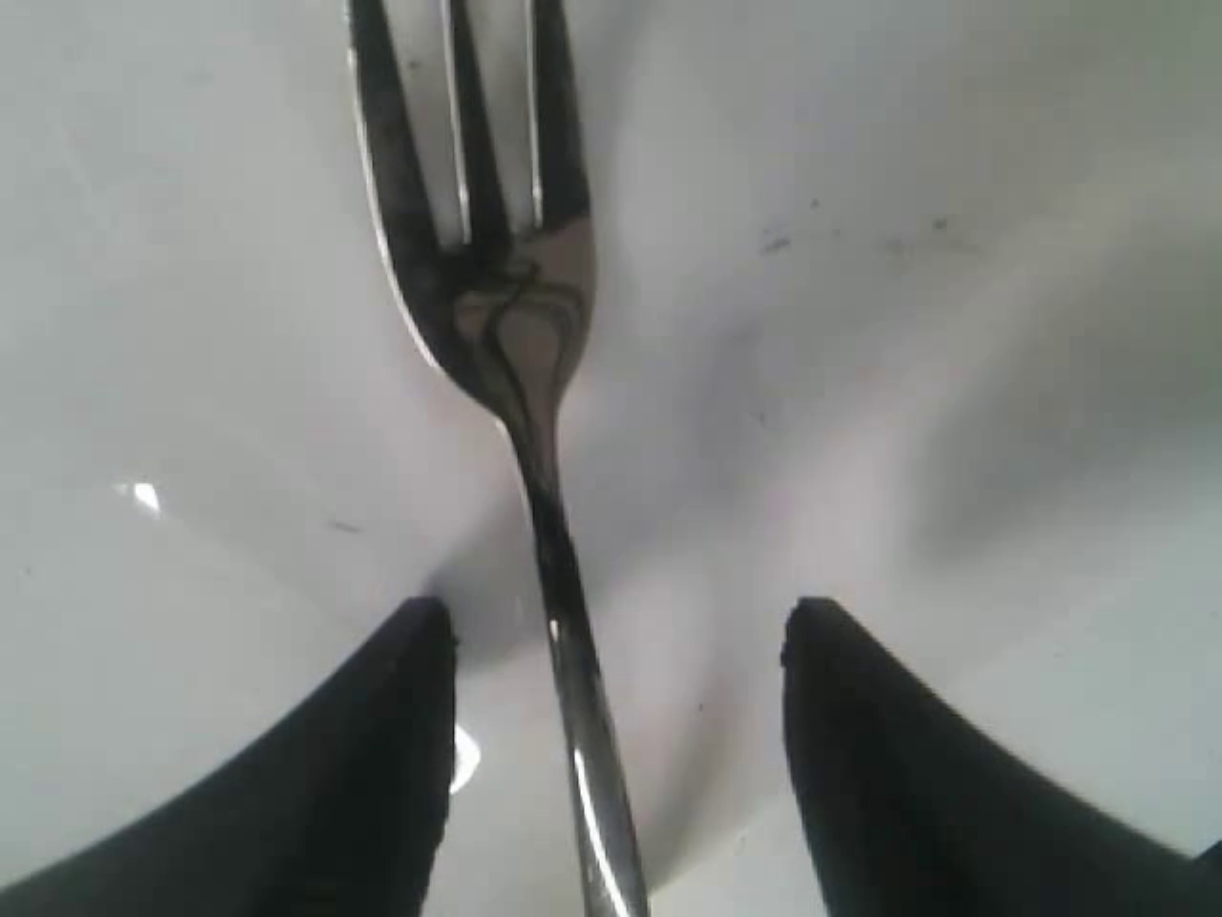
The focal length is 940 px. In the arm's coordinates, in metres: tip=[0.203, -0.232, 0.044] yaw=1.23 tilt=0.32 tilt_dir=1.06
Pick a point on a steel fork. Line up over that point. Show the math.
Steel fork: pixel (506, 306)
Spot straight below the gripper: (606, 637)
Gap right in the picture ~ -0.011 m
Gap up in the picture ~ 0.046 m
Picture right, in the arm's axes = (cos(yaw), sin(yaw)) = (cos(1.23), sin(1.23)) = (0.334, 0.942)
Picture up, in the arm's axes = (-sin(yaw), cos(yaw)) = (-0.942, 0.334)
Move = gap right * picture right + gap up * picture up = -0.011 * (0.334, 0.942) + 0.046 * (-0.942, 0.334) = (-0.047, 0.005) m
Target = tip + move = (0.203, -0.232) + (-0.047, 0.005) = (0.156, -0.227) m
Distance to move = sqrt((-0.047)**2 + 0.005**2) = 0.047 m
Already lined up (within 0.02 m)? 0.047 >= 0.02, so no
